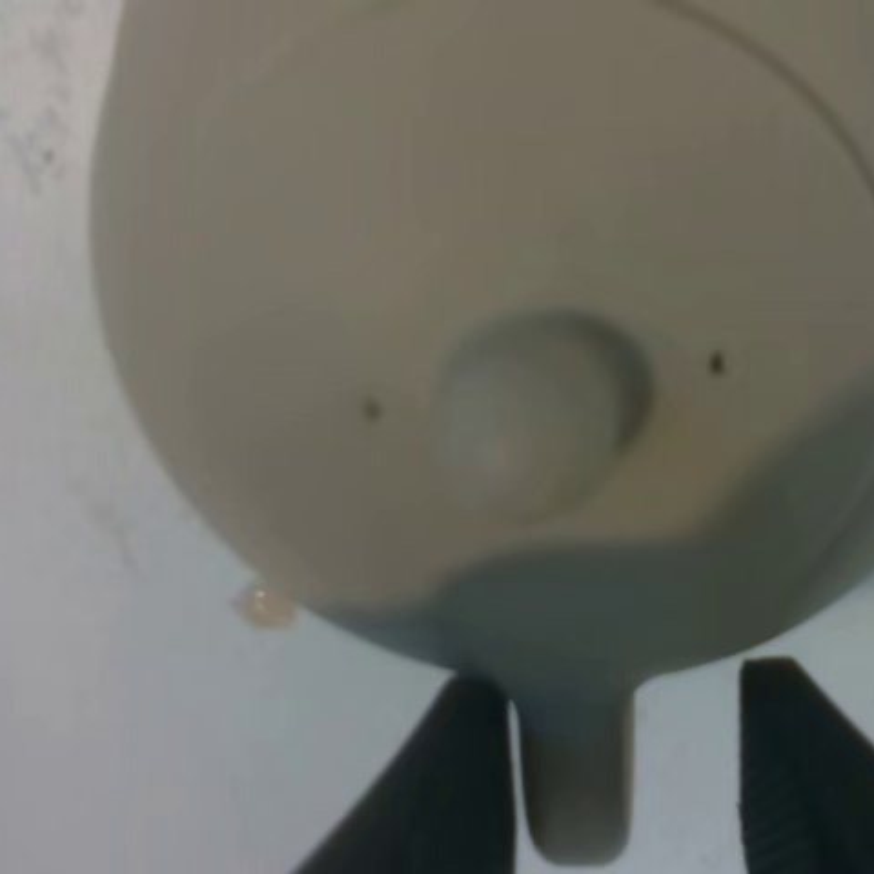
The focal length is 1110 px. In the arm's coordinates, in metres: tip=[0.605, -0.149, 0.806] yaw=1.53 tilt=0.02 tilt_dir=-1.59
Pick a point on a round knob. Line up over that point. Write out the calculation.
Round knob: at (545, 396)
Spot straight below the gripper: (602, 714)
Offset right in the image ≈ -0.006 m
Offset up in the image ≈ 0.041 m
Image right, in the arm's axes = (cos(yaw), sin(yaw)) = (cos(1.53), sin(1.53)) = (0.041, 0.999)
Image up, in the arm's axes = (-sin(yaw), cos(yaw)) = (-0.999, 0.041)
Move = offset right × image right + offset up × image up = -0.006 × (0.041, 0.999) + 0.041 × (-0.999, 0.041) = (-0.041, -0.004) m
Target = tip + move = (0.605, -0.149) + (-0.041, -0.004) = (0.564, -0.153) m
Distance to move = √((-0.041)² + (-0.004)²) = 0.041 m
Lined up already (within 0.02 m)? 0.041 ≥ 0.02, so no
